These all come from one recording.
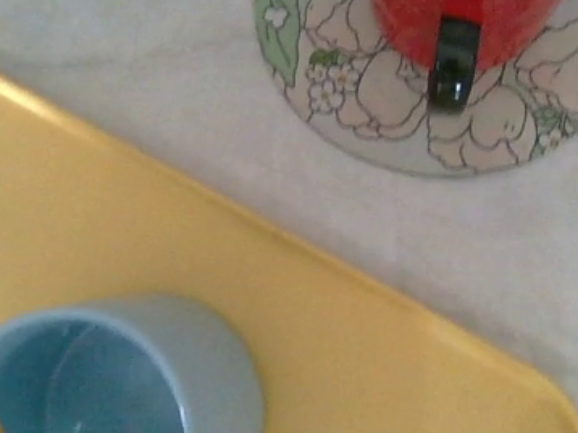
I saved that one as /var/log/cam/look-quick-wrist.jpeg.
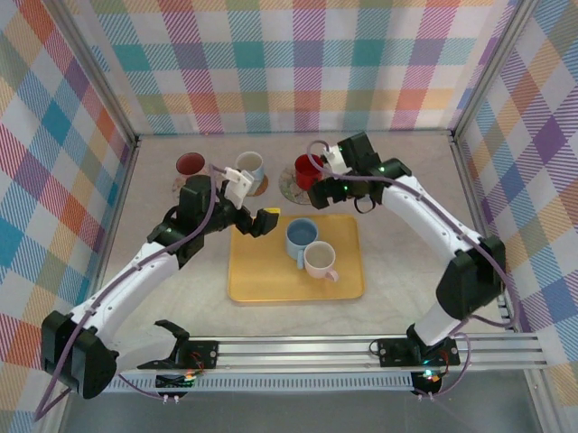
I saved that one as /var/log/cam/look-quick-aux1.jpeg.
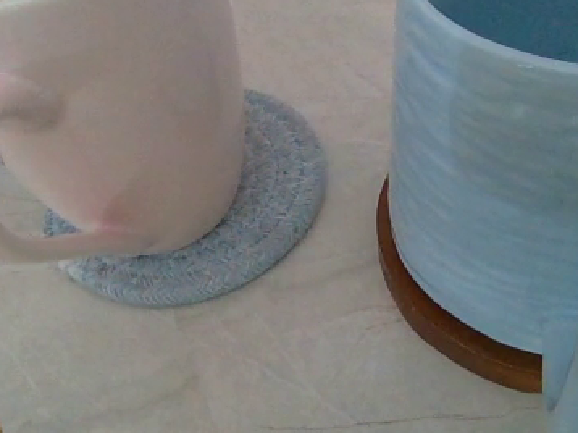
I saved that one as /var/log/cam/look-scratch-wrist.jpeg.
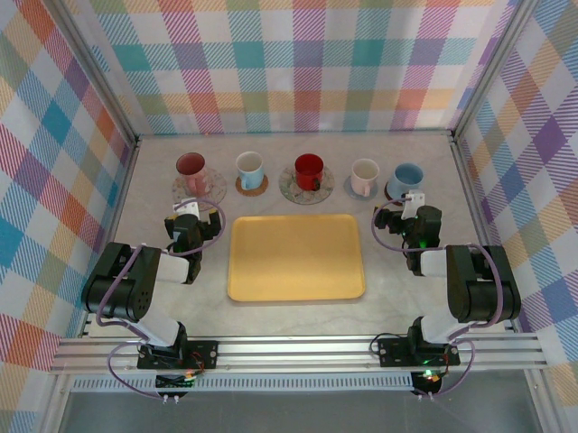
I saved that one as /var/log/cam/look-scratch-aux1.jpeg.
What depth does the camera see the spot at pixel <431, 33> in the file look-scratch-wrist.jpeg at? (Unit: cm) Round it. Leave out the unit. 12
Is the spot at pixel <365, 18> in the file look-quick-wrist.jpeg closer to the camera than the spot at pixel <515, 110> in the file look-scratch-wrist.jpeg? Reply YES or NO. NO
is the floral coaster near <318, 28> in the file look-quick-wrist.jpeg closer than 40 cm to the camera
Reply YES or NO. YES
